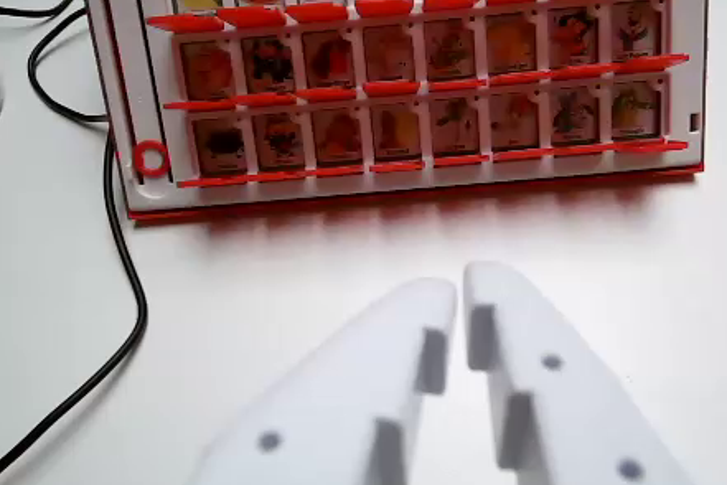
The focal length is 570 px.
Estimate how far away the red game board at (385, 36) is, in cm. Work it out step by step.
Real span ≈ 30.3 cm
Edge pixels: (94, 36), (706, 36)
Apparent span = 706 − 94 = 612 px
Distance = focal length × real span ÷ apparent span = 570 × 30.3 ÷ 612 = 28.2 cm
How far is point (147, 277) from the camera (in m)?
0.292
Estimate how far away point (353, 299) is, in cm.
27.9
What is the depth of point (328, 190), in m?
0.304
